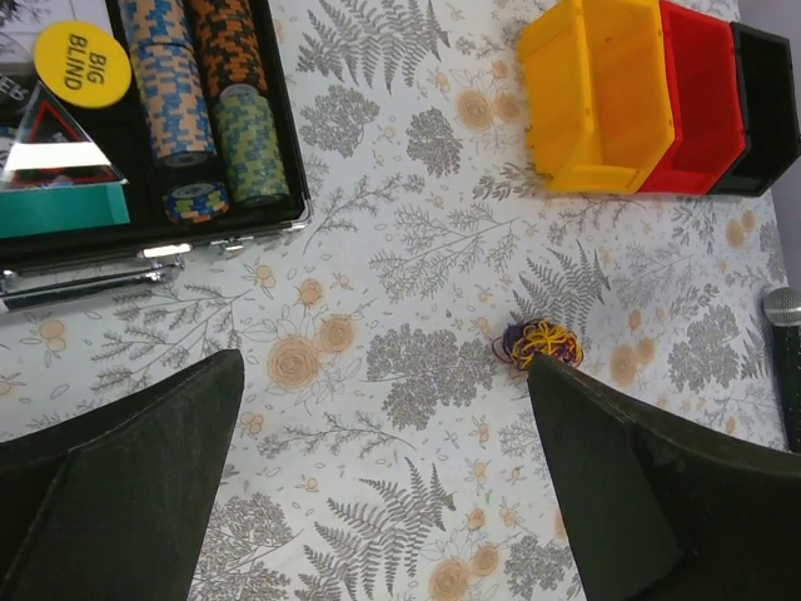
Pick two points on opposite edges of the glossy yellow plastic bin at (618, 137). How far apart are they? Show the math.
True size ~ 12.9 cm
Edge pixels: (530, 104), (667, 88)
Size in the image = sqrt((667 - 530)**2 + (104 - 88)**2) = 138 px
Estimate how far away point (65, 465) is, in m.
0.069
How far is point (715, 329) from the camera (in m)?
0.614
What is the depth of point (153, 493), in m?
0.094
